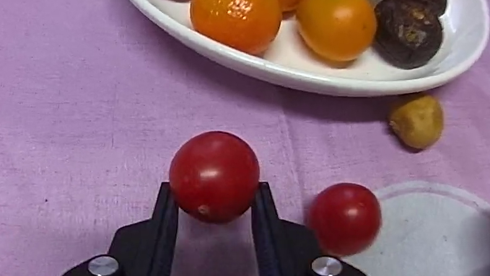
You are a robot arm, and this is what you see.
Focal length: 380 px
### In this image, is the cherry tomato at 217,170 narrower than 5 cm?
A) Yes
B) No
A

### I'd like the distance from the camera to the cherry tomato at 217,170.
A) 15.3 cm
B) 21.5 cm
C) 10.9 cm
C

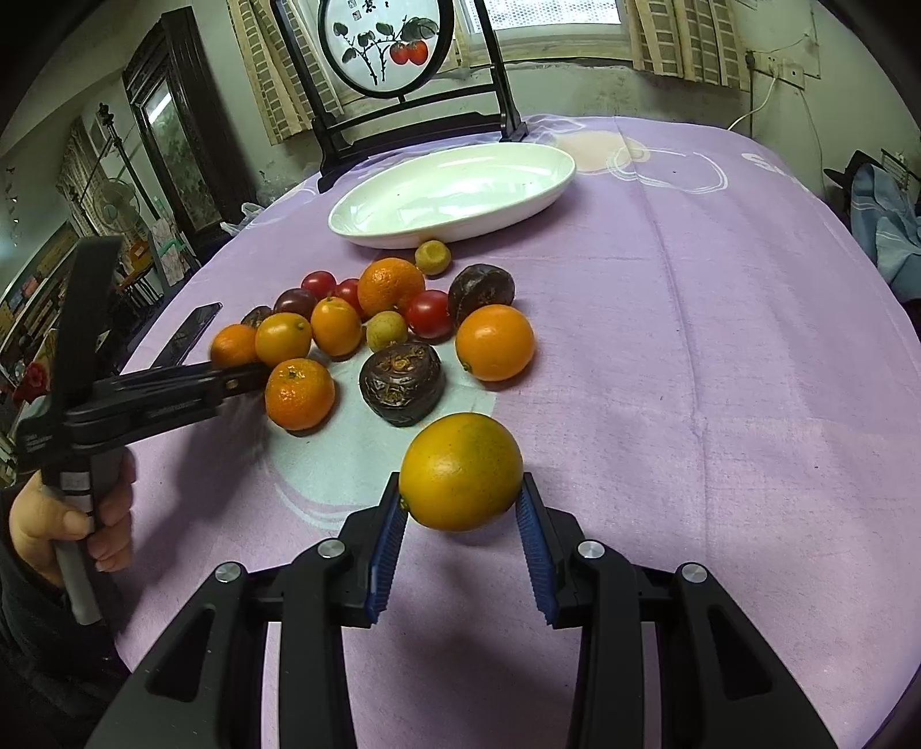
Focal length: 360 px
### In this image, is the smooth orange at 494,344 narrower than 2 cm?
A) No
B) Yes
A

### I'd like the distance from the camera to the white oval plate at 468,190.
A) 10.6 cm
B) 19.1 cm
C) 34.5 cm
C

